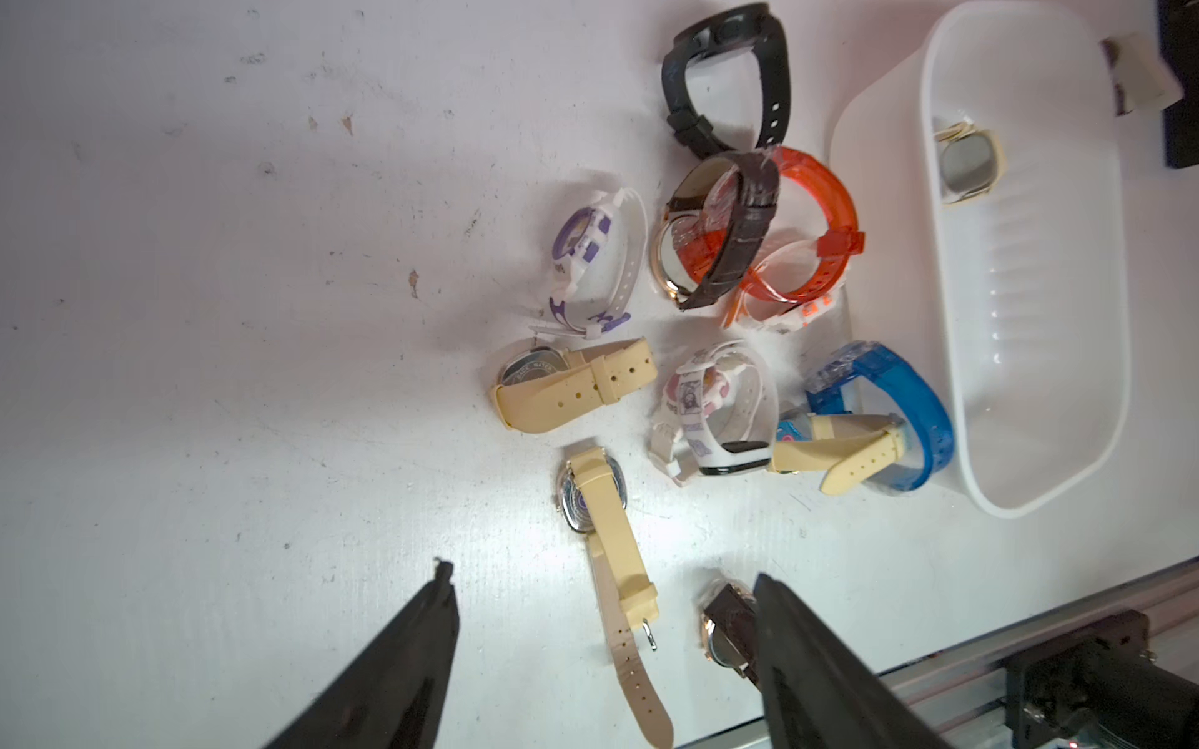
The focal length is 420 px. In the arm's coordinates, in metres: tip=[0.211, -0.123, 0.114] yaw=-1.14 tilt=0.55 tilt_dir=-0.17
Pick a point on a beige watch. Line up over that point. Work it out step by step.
Beige watch: pixel (593, 497)
Spot straight below the gripper: (525, 477)
Offset right in the picture ≈ 0.028 m
Offset up in the picture ≈ -0.006 m
Picture right, in the arm's axes = (cos(yaw), sin(yaw)) = (cos(-1.14), sin(-1.14)) = (0.418, -0.909)
Picture up, in the arm's axes = (-sin(yaw), cos(yaw)) = (0.909, 0.418)
Move = offset right · picture right + offset up · picture up = 0.028 · (0.418, -0.909) + (-0.006) · (0.909, 0.418) = (0.006, -0.028) m
New position = tip + move = (0.211, -0.123) + (0.006, -0.028) = (0.217, -0.151) m
Distance to move = √(0.006² + (-0.028)²) = 0.029 m
Already lined up (within 0.02 m)? 0.029 ≥ 0.02, so no
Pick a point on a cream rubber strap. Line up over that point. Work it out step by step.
Cream rubber strap: pixel (609, 370)
Spot straight below the gripper: (525, 477)
Offset right in the picture ≈ 0.021 m
Offset up in the picture ≈ 0.049 m
Picture right, in the arm's axes = (cos(yaw), sin(yaw)) = (cos(-1.14), sin(-1.14)) = (0.418, -0.909)
Picture up, in the arm's axes = (-sin(yaw), cos(yaw)) = (0.909, 0.418)
Move = offset right · picture right + offset up · picture up = 0.021 · (0.418, -0.909) + 0.049 · (0.909, 0.418) = (0.053, 0.001) m
New position = tip + move = (0.211, -0.123) + (0.053, 0.001) = (0.264, -0.122) m
Distance to move = √(0.053² + 0.001²) = 0.053 m
Already lined up (within 0.02 m)? 0.053 ≥ 0.02, so no
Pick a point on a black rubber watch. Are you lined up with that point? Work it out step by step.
Black rubber watch: pixel (743, 27)
Spot straight below the gripper: (525, 477)
Offset right in the picture ≈ 0.091 m
Offset up in the picture ≈ 0.188 m
Picture right, in the arm's axes = (cos(yaw), sin(yaw)) = (cos(-1.14), sin(-1.14)) = (0.418, -0.909)
Picture up, in the arm's axes = (-sin(yaw), cos(yaw)) = (0.909, 0.418)
Move = offset right · picture right + offset up · picture up = 0.091 · (0.418, -0.909) + 0.188 · (0.909, 0.418) = (0.209, -0.004) m
New position = tip + move = (0.211, -0.123) + (0.209, -0.004) = (0.420, -0.127) m
Distance to move = √(0.209² + (-0.004)²) = 0.209 m
Lined up (within 0.02 m)? 0.209 ≥ 0.02, so no
